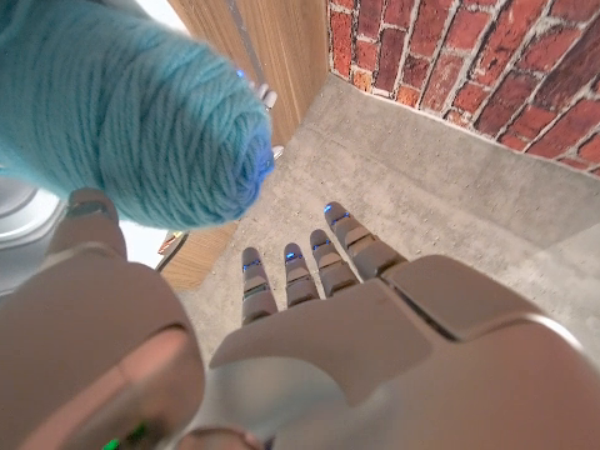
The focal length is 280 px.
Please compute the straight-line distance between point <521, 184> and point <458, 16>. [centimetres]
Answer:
Approximately 41.1 cm
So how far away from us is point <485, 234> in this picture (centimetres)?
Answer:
Approximately 71.6 cm
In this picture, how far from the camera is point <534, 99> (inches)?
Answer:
Approximately 24.0 in
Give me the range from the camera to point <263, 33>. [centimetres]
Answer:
Approximately 53.4 cm
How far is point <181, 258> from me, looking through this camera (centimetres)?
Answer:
Approximately 64.8 cm
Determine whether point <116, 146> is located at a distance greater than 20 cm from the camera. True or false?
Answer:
False
